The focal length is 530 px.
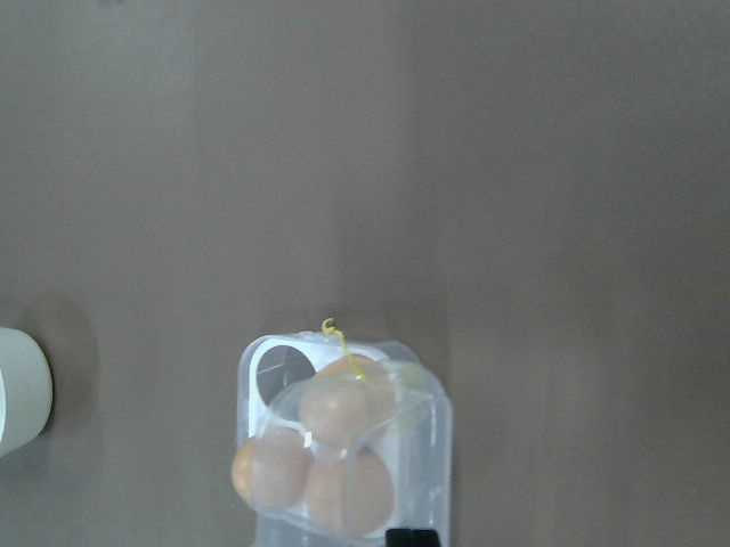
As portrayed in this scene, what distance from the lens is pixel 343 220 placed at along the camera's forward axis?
0.31 metres

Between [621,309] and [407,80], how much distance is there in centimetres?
16.3

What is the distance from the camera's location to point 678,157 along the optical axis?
0.23 metres

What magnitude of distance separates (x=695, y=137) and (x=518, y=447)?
16.6 cm

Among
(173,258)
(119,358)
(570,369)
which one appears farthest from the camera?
(119,358)

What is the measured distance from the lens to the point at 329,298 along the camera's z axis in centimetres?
31.8

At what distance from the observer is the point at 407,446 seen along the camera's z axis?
0.26 meters

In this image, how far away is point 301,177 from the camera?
12.82 inches

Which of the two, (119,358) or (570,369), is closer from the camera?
(570,369)

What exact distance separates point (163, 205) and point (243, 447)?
0.19 metres

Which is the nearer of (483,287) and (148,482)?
(483,287)

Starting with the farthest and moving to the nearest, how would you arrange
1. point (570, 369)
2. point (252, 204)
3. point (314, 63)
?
point (252, 204) > point (314, 63) > point (570, 369)

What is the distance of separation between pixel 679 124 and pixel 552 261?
0.08 meters

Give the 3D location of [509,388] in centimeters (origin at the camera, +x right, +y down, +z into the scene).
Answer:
(7.3, 5.9, 26.9)

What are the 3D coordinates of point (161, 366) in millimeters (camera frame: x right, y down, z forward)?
(-150, 69, 386)

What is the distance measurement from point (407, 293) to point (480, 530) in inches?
5.14

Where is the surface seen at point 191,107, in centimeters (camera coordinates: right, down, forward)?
(-12.2, -11.4, 36.7)

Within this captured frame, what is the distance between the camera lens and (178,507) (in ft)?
1.25

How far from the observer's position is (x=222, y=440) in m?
0.36

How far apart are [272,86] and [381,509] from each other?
0.26m

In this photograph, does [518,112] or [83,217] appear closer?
[518,112]

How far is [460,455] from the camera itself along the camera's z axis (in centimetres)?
28.1

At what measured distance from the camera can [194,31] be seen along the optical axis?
0.36m
